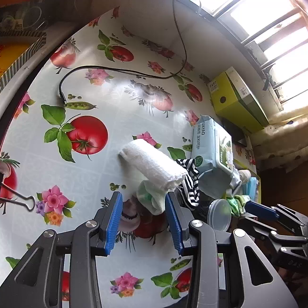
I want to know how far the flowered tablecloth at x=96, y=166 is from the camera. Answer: 8.2 in
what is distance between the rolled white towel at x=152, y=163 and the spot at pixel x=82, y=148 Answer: 4.3 in
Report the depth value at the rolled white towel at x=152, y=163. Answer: 7.9 in
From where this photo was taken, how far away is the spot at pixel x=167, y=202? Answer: 4.4 in
